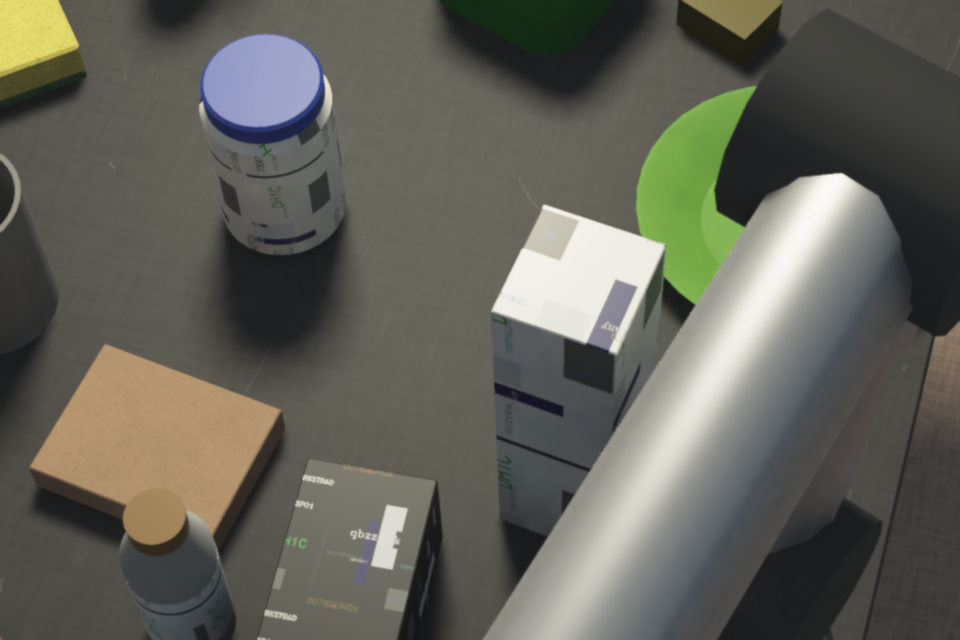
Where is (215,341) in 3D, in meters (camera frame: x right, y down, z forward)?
(-0.152, 0.012, 1.197)

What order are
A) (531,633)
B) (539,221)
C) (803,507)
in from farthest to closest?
(539,221), (803,507), (531,633)

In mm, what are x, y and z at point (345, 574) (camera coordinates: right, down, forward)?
(-67, 127, 1043)

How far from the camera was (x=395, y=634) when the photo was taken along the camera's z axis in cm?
102.5

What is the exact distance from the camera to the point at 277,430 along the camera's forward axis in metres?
1.153

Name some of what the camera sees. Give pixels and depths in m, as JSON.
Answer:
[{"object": "box", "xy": [157, 441], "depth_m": 1.139}]

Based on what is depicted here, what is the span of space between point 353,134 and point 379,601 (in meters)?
0.348

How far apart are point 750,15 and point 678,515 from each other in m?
0.625

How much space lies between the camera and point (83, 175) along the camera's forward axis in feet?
4.139

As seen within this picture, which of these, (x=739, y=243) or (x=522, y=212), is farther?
(x=522, y=212)

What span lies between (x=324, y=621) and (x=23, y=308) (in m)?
0.277

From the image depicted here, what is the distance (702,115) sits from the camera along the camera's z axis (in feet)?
4.099

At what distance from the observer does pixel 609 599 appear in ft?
2.316

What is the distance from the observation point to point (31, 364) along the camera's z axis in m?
1.192

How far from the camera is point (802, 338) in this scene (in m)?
0.745

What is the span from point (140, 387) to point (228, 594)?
0.470 feet

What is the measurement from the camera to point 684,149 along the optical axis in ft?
4.072

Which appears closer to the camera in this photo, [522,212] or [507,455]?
[507,455]
